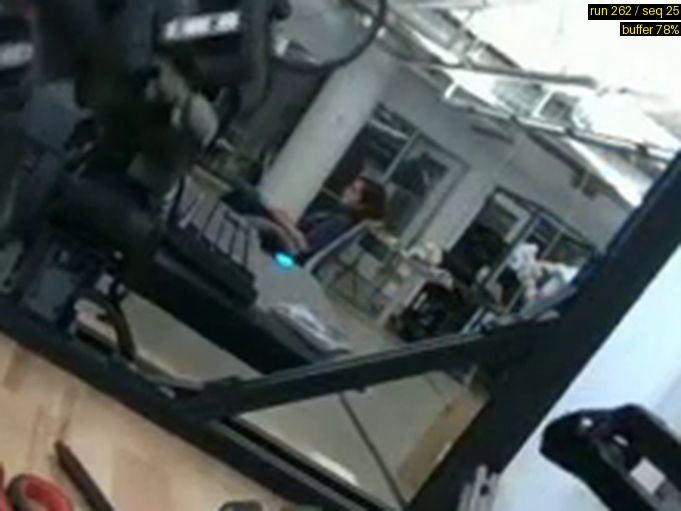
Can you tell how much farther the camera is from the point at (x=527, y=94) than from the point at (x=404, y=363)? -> 362.7 centimetres
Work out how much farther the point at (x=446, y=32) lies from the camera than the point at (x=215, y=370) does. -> 375.9 centimetres
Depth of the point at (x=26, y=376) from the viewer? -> 65.4 centimetres
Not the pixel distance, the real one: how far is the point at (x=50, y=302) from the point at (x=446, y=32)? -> 402.8 centimetres
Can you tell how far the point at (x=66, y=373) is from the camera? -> 70.9 centimetres
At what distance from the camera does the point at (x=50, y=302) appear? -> 71.2 centimetres
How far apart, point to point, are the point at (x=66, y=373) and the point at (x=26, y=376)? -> 5.7 centimetres
